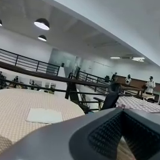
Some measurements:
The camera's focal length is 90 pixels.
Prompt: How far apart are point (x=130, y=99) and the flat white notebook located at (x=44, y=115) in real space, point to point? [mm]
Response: 1958 millimetres.

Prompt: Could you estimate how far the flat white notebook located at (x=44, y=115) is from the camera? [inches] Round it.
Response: 35 inches.

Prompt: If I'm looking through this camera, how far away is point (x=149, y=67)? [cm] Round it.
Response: 559 centimetres.

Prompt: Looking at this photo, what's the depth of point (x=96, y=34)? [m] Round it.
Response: 5.96 metres.

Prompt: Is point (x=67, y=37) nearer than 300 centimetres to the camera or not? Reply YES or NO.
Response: NO.

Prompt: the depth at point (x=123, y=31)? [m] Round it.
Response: 2.06 metres.

